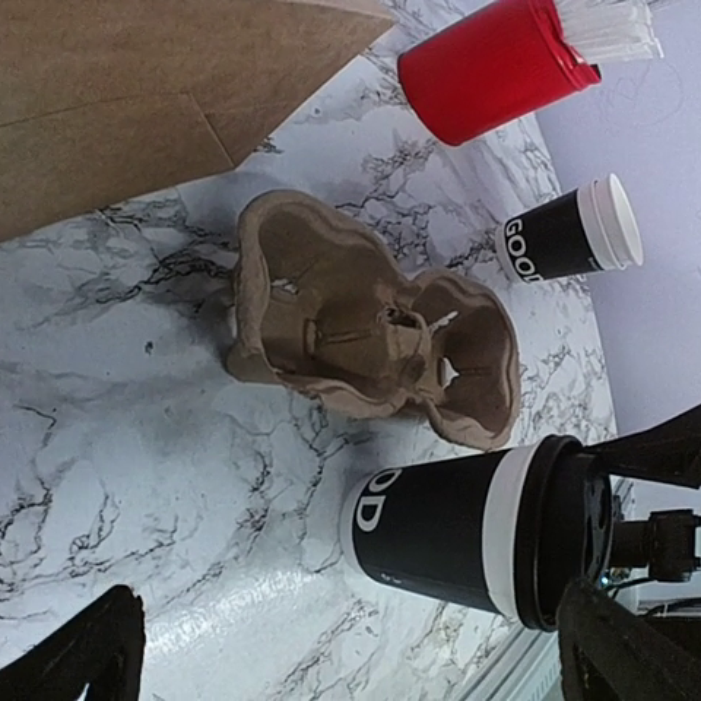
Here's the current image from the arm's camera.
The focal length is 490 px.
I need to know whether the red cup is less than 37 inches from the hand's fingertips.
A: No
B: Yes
B
